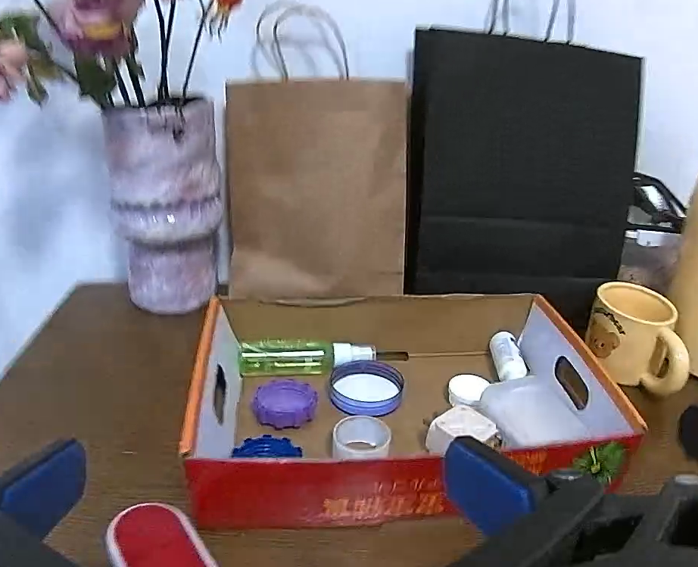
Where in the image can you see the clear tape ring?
(362, 439)

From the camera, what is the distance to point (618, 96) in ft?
1.796

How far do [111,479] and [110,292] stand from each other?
350mm

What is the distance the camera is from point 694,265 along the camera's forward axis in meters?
0.541

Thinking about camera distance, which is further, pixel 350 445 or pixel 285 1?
pixel 285 1

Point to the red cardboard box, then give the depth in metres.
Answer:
(406, 495), 0.356 metres

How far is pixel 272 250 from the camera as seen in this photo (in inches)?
25.91

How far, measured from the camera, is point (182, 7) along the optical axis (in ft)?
1.945

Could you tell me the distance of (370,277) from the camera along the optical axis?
64.9 cm

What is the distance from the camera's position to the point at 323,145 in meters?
0.612

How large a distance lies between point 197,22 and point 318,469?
52.5 centimetres

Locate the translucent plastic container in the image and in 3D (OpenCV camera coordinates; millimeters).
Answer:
(534, 415), at (150, 102, 426)

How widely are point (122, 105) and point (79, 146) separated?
0.163 m

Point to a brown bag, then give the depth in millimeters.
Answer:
[314, 192], 628 millimeters

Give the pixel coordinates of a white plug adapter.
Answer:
[459,430]

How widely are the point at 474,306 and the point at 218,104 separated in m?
0.376

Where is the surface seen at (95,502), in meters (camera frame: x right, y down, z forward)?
(-0.185, 0.163, 0.366)

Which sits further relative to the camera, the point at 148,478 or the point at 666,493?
the point at 148,478

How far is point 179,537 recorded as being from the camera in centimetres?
31.2

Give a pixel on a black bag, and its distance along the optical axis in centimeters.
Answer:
(518, 177), 58.5 centimeters

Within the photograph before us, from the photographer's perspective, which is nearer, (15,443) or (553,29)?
(15,443)

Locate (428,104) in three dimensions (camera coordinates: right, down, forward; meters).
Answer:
(0.085, -0.183, 0.559)

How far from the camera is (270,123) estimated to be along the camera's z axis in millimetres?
615
